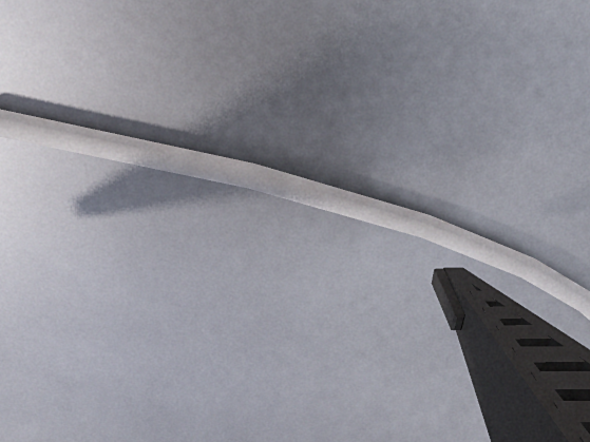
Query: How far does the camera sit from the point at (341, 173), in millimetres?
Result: 111 millimetres.
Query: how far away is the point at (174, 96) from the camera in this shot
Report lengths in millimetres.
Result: 101 millimetres.
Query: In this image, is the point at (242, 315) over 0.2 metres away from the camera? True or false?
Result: False.
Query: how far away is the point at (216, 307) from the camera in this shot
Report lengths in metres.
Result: 0.13 metres.
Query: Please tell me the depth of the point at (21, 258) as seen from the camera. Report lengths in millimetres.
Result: 123 millimetres.
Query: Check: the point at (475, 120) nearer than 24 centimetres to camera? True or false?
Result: True.
